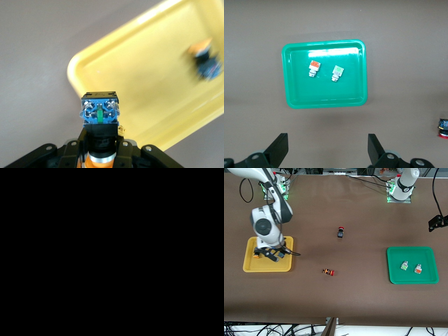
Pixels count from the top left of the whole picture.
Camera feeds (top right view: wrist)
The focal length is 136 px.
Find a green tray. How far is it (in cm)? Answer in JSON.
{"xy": [325, 101], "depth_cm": 57.3}
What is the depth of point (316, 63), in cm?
53.5
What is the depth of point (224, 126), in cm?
61.1
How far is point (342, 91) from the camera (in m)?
0.575
